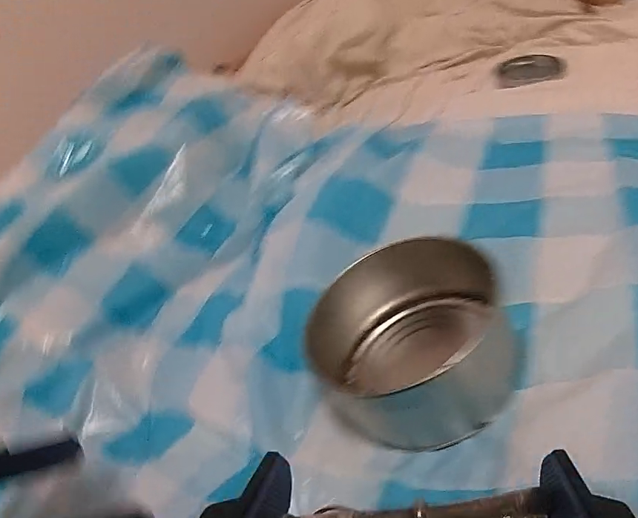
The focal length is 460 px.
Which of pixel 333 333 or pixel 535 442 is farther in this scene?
pixel 333 333

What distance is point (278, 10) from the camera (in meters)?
0.950

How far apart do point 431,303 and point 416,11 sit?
2.455ft

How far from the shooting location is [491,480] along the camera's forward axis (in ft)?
0.519

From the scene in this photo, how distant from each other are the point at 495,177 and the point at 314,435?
9.79 inches

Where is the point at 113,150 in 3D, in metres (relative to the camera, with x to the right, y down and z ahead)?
(-0.224, -0.123, 0.450)

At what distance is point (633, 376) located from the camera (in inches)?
6.07

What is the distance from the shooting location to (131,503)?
221 millimetres

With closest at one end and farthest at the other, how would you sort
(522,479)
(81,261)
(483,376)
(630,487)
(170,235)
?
(630,487), (522,479), (483,376), (81,261), (170,235)

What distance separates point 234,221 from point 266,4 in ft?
2.417

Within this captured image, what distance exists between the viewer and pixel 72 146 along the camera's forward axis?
0.461 metres

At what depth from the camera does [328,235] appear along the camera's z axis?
321 mm

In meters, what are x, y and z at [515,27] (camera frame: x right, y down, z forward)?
(0.324, -0.440, 0.701)

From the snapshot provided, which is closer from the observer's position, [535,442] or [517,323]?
[535,442]

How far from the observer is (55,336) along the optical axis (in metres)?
0.342

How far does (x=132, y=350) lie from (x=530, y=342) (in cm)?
30.5

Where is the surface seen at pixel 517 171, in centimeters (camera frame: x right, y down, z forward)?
(15.6, -7.6, 34.2)

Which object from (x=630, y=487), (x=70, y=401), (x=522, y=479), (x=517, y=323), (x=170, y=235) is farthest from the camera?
(x=170, y=235)

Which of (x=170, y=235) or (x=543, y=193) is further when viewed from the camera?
(x=170, y=235)

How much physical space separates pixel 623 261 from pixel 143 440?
1.044ft

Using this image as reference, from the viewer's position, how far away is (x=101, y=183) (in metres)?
0.407

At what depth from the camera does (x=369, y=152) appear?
1.298 ft

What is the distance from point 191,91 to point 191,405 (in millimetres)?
395
